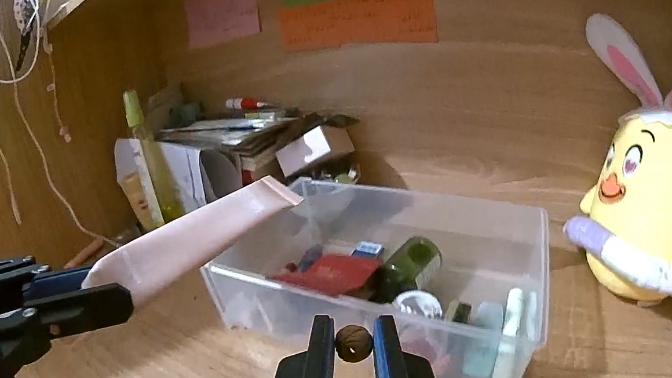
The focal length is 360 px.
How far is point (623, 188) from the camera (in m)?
0.23
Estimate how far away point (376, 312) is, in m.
0.21
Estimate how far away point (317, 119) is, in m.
0.42
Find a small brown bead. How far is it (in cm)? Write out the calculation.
Position in the image: (353, 340)
Opposite edges: (353, 324), (353, 362)
Apparent size = 362 - 324 = 38 px
True size ≈ 1.4 cm
Depth = focal length × true size / apparent size = 360 × 1.4 / 38 = 13.3 cm
